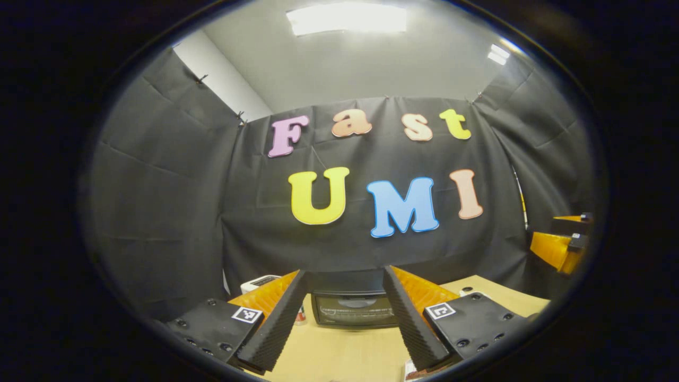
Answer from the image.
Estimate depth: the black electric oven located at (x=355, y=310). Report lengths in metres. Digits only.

0.421

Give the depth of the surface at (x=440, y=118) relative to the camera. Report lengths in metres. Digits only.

0.934

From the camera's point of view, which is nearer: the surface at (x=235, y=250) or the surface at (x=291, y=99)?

surface at (x=235, y=250)

